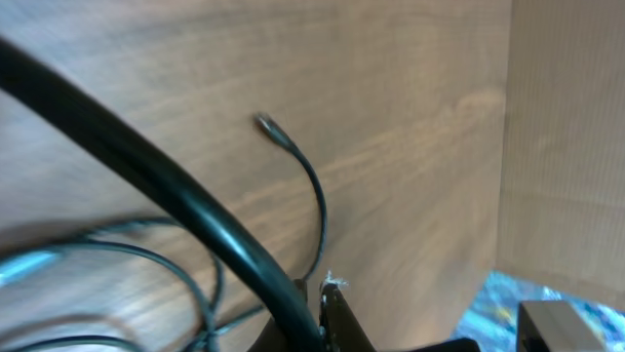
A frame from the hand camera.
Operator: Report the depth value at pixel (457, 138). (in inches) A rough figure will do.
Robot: 20in
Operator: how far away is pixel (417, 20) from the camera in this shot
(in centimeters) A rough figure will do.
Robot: 37cm
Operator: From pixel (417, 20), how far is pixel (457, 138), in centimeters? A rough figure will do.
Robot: 20cm
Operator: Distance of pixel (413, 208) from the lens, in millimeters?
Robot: 421mm
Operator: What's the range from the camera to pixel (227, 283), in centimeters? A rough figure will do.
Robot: 23cm
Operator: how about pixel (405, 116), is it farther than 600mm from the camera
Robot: no
